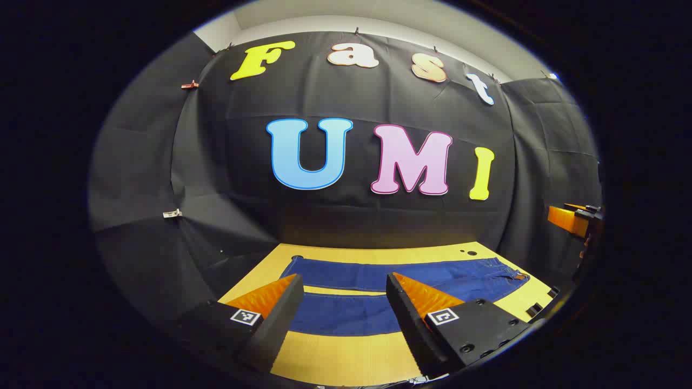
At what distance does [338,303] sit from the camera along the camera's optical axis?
39.8cm

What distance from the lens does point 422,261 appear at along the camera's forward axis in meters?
0.68

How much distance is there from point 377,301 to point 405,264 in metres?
0.29

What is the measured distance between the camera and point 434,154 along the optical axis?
67.9cm

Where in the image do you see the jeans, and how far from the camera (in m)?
[346, 316], 0.343 m

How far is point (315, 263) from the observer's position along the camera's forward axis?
0.63m

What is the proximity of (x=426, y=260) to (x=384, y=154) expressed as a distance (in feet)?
1.86

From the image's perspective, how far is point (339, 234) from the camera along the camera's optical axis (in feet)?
2.54

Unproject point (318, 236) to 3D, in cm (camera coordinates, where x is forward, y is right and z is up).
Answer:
(77.5, -12.7, -20.6)

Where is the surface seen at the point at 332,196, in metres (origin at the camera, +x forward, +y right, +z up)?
(0.723, -0.056, 0.004)

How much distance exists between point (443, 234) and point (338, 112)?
84.8 cm

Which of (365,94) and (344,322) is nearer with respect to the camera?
(344,322)

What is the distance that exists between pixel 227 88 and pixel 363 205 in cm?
93.3

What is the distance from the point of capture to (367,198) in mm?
734

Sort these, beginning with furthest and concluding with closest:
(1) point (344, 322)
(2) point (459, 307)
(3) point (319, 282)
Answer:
(3) point (319, 282) > (1) point (344, 322) > (2) point (459, 307)

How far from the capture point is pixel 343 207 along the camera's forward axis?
0.74 meters

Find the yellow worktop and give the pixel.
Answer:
[340,356]

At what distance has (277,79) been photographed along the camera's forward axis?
55.4 centimetres
